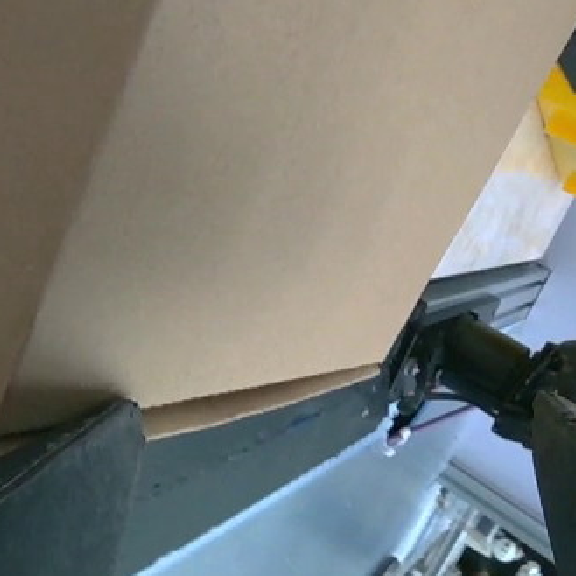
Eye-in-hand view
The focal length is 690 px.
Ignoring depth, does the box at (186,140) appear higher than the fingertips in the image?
yes
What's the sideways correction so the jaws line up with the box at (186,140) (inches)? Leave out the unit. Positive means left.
+1.0
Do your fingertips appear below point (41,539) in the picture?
no
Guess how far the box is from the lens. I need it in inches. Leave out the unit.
4.6
